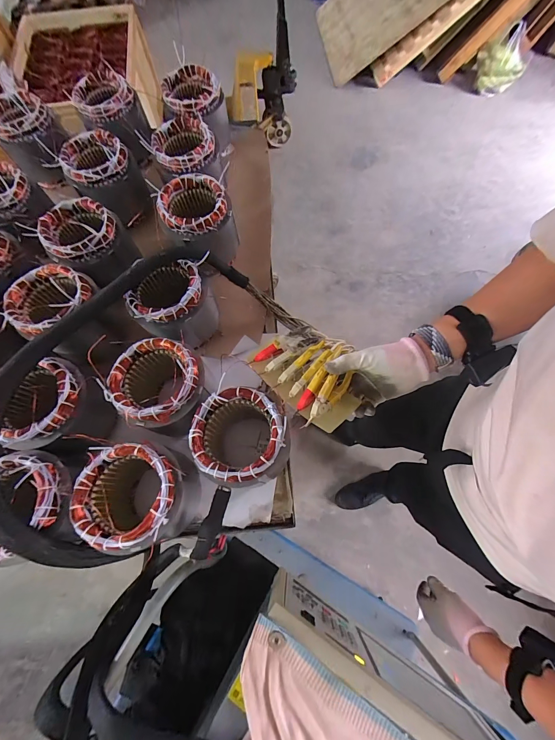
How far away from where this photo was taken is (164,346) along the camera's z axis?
524 millimetres

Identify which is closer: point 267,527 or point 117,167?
point 267,527

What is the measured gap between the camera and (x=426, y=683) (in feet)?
1.794

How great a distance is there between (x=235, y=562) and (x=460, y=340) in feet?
2.056

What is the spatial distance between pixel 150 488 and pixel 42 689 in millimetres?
1253

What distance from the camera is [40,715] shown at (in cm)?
44.1

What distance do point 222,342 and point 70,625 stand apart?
1413 mm

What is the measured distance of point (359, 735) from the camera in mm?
397

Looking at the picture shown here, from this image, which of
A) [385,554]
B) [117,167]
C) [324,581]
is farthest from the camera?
[385,554]

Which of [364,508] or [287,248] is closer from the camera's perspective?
[364,508]

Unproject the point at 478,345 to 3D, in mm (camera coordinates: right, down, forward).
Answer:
(271, -33, 406)

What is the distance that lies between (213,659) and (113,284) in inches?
27.94

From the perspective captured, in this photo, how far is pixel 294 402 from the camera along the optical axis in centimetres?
44.3

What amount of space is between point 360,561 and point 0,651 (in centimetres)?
147.3

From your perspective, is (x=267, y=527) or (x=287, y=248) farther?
(x=287, y=248)

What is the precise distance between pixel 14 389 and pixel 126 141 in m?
0.757

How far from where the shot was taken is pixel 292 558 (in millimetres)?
1161

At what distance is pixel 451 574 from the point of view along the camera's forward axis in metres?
1.211

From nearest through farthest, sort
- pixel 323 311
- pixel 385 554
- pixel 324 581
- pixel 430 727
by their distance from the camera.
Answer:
pixel 430 727
pixel 324 581
pixel 385 554
pixel 323 311

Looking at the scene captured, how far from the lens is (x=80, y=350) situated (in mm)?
638

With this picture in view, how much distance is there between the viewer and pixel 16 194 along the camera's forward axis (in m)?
0.695

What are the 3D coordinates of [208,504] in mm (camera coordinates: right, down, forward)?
(-133, 264, 602)

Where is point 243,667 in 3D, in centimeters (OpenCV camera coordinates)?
(-4.7, 41.5, 42.7)
